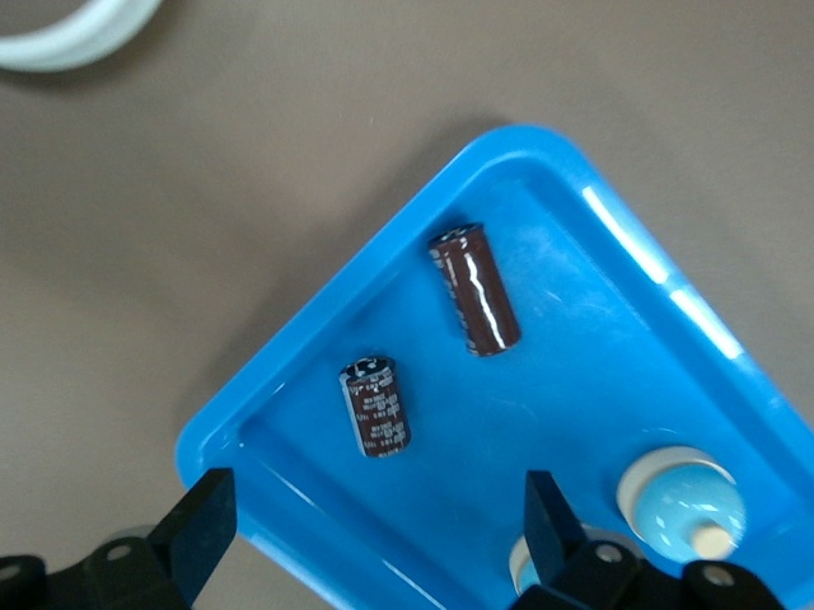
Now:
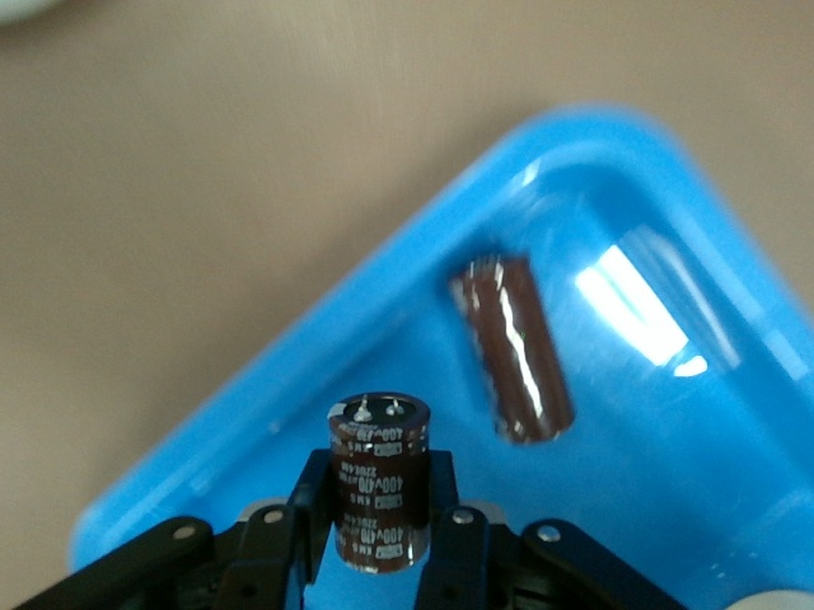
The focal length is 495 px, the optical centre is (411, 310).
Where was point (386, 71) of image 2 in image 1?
[372, 90]
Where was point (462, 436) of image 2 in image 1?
[444, 355]
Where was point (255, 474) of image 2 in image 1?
[294, 394]
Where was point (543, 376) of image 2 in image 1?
[498, 310]
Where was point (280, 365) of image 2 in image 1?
[314, 315]
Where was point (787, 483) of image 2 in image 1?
[671, 371]
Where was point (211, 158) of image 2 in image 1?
[243, 162]
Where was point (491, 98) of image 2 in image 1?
[452, 107]
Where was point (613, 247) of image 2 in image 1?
[546, 213]
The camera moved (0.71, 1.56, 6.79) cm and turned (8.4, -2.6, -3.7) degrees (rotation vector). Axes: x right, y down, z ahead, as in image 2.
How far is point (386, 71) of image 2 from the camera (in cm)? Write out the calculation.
Match in image 1: (372, 90)
Lens distortion: small
Corrected for the turn = (372, 90) rotated by (-8.4, 2.6, 3.7) degrees = (407, 171)
Shift in y = 171 - 71 = 100 px
Pixels from centre = 171 - 310 = -139 px
Depth = (focal length * move down - pixels from centre * move ahead) / shift = (495 * 1.56 - (-139) * 6.79) / 100 = (772.2 - (-943.81)) / 100 = 1716.01 / 100 = 17.2 cm
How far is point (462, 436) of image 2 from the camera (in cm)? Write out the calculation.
Match in image 1: (444, 355)
Lens distortion: small
Corrected for the turn = (444, 355) rotated by (-8.4, 2.6, 3.7) degrees = (462, 433)
Shift in y = 433 - 436 = -3 px, too small to triangulate
Depth ≈ 19.4 cm
